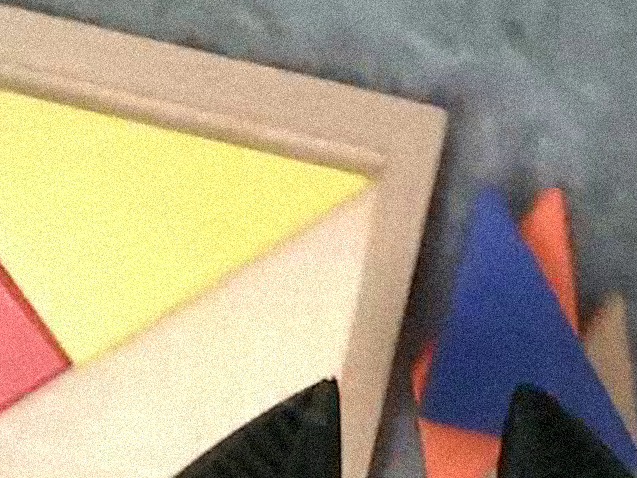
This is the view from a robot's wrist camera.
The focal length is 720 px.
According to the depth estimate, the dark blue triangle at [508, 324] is 14 centimeters from the camera.
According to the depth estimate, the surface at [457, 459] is 15 centimeters from the camera.
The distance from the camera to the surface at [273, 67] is 14 centimeters.
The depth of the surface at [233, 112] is 14 centimeters.
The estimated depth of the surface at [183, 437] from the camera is 16 centimeters.
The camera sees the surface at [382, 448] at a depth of 16 centimeters.
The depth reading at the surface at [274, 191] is 14 centimeters.
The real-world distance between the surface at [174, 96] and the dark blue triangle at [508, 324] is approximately 8 centimeters.
